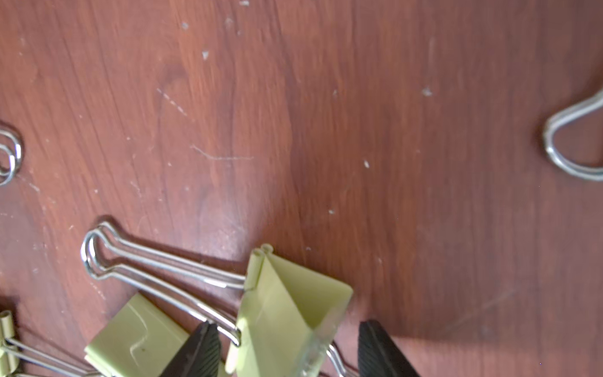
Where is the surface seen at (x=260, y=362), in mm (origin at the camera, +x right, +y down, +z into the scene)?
(-12, 46, 83)

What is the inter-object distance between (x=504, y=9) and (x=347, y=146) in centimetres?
4.7

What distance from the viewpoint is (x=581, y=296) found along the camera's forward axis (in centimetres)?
8.7

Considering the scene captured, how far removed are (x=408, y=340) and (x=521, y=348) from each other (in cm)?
3.4

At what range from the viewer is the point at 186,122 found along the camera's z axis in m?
0.088

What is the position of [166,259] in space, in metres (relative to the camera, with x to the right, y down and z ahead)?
(-0.051, 0.025, 0.107)

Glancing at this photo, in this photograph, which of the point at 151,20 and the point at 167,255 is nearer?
the point at 151,20

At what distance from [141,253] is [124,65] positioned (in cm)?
6.3

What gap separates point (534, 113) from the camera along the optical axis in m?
0.073

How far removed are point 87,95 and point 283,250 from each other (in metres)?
0.080

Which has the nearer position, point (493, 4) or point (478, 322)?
point (493, 4)

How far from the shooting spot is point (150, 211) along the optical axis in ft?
0.330

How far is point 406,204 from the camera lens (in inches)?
3.38

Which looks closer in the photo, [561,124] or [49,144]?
[561,124]

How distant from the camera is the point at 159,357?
0.346 feet

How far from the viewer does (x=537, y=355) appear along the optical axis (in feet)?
0.314

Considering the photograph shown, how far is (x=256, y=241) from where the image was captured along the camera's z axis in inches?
3.86
